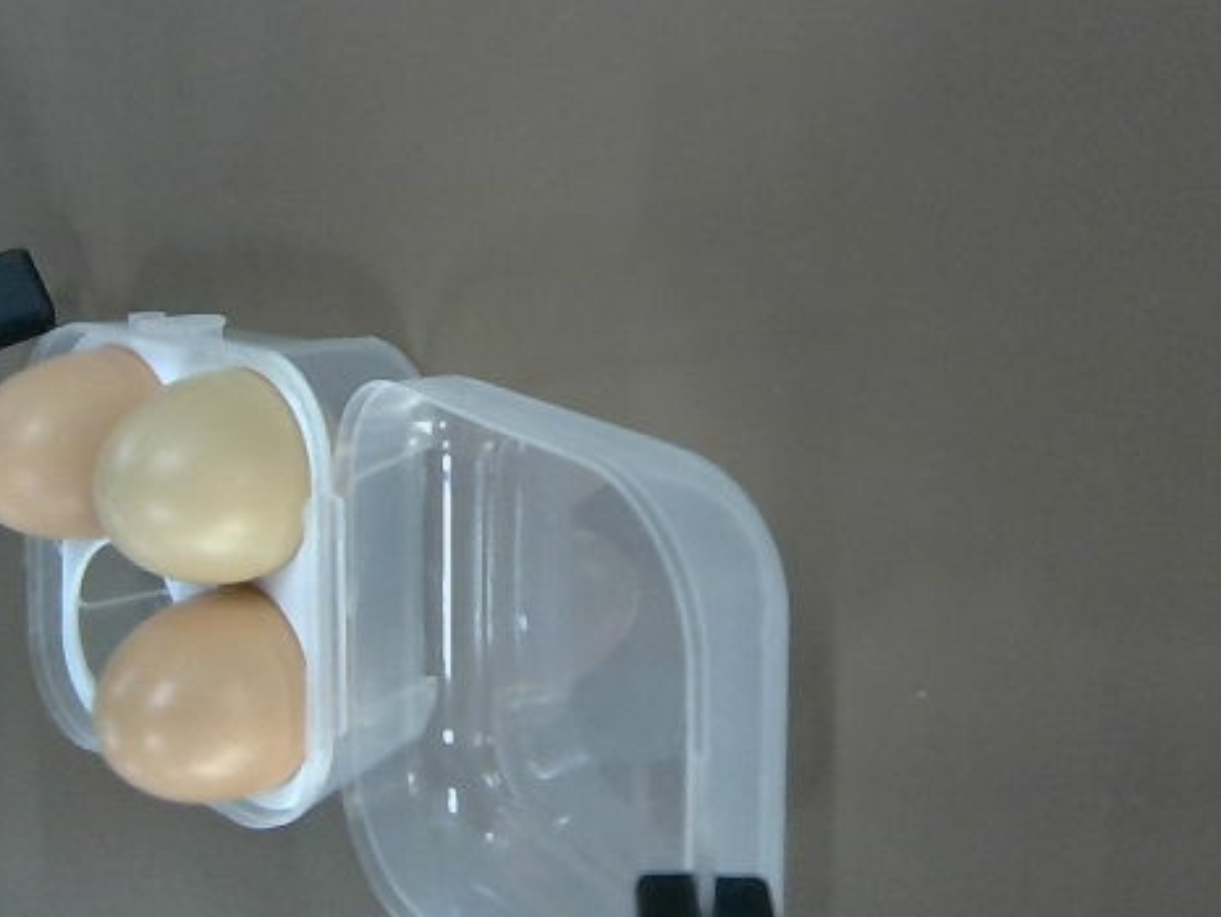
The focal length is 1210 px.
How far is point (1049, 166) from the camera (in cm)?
18.9
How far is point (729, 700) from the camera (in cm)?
20.9
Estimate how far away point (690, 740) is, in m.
0.209
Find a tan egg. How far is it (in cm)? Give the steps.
Location: (32, 438)
Edges: (13, 529), (83, 351)
Size in pixels = sqrt((83 - 13)^2 + (529 - 351)^2) = 191 px
Actual size: about 4.1 cm
Distance from the camera = focal length * actual size / size in pixels = 1210 * 4.1 / 191 = 26.0 cm
